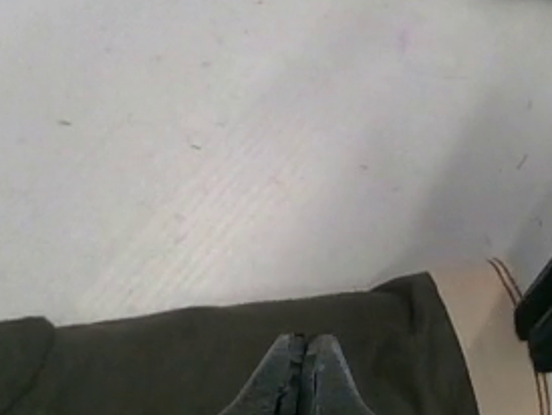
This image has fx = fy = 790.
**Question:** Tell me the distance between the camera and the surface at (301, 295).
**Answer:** About 32.8 cm

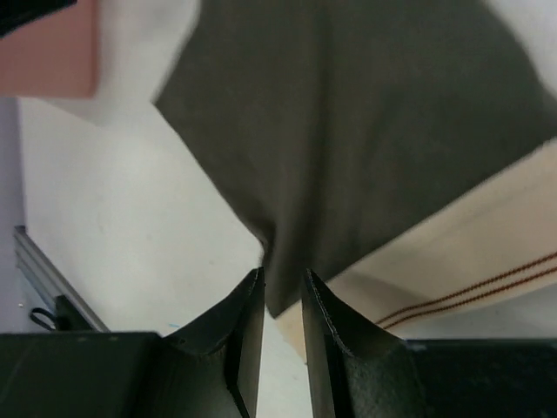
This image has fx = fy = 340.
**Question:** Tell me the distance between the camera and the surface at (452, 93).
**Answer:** About 12.7 cm

